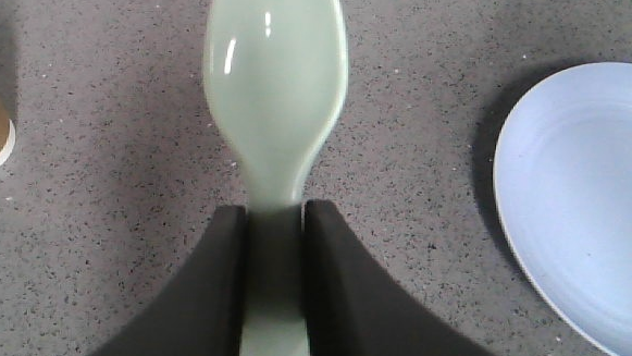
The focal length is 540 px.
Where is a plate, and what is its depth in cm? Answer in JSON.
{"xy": [562, 159], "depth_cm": 41.0}
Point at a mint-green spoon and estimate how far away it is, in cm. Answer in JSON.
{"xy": [275, 45], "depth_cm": 13.0}
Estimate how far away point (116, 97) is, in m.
0.438
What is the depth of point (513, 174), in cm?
39.3
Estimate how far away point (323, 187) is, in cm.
40.5
